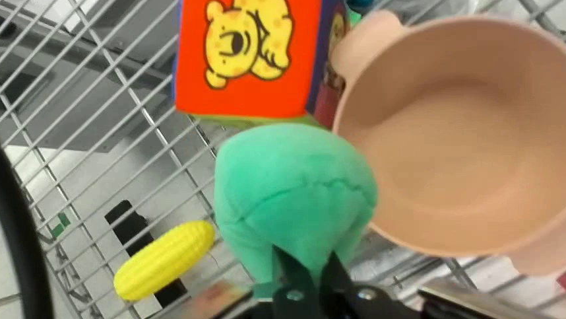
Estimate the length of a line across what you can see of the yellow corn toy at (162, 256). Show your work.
Physical size ≈ 3.1 cm
Opposite edges: (152, 241), (176, 278)
Size in the image = √((176 − 152)² + (278 − 241)²) = 44 px
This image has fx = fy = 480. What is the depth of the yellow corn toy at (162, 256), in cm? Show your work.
Depth = focal length × physical size ÷ size in the image = 480 × 3.1 ÷ 44 = 33.8 cm
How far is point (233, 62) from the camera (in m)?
0.251
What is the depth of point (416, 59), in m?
0.227
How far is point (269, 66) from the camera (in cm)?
24.5
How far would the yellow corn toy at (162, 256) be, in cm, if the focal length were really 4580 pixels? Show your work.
Depth = focal length × physical size ÷ size in the image = 4580 × 3.1 ÷ 44 = 322.7 cm
